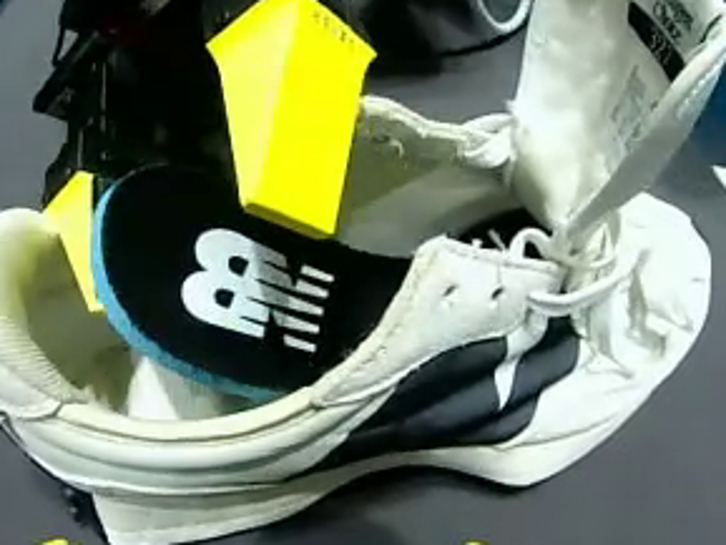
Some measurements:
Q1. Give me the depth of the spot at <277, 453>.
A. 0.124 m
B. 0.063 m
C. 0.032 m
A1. A

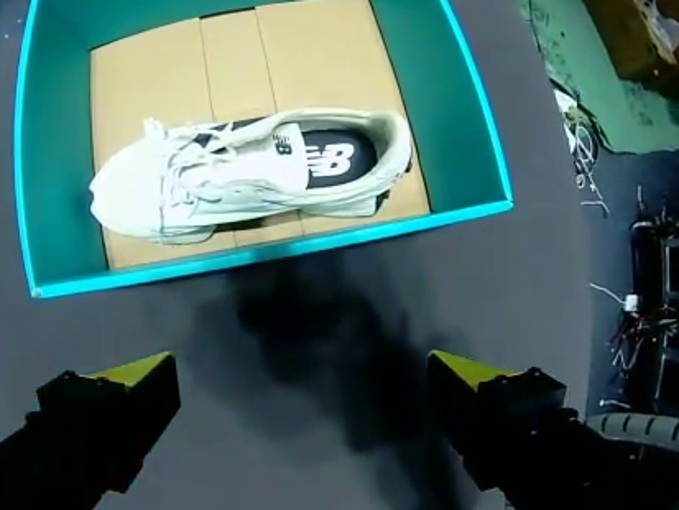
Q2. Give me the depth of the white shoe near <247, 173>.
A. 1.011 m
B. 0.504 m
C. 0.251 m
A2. C

